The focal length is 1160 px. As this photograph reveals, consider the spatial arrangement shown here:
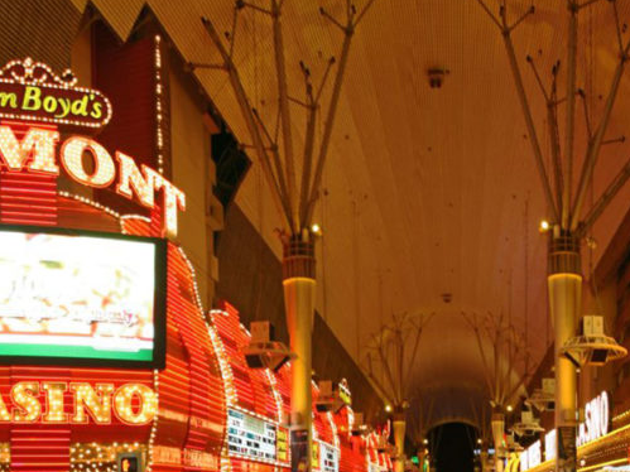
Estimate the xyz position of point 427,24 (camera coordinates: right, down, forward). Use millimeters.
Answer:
(5000, -9364, 51888)

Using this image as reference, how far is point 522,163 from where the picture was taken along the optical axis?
65.6m

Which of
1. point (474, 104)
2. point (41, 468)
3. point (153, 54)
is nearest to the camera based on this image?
point (41, 468)

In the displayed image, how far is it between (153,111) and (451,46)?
1506 centimetres

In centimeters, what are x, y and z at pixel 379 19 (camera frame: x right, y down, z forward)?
(284, -944, 5131)

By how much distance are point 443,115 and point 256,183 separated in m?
10.8

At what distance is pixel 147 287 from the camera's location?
125ft

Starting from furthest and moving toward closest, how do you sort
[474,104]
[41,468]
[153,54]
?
[474,104], [153,54], [41,468]

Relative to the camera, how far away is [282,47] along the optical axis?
148ft

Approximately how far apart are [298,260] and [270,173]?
3.84 m

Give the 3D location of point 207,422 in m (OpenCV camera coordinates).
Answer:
(-3.95, 6.88, 43.18)

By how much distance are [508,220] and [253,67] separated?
103 feet

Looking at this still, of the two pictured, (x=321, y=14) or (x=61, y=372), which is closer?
(x=61, y=372)

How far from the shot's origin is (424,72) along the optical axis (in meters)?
56.6

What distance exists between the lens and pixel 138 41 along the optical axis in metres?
47.6

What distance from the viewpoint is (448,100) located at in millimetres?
59877

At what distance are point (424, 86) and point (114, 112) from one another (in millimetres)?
17581

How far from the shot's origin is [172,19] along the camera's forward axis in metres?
46.3

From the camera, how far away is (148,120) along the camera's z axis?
46.9m

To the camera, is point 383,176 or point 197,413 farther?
point 383,176

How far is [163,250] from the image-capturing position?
38463 millimetres

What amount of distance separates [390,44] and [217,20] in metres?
10.0

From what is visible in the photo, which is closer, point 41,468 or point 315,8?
point 41,468
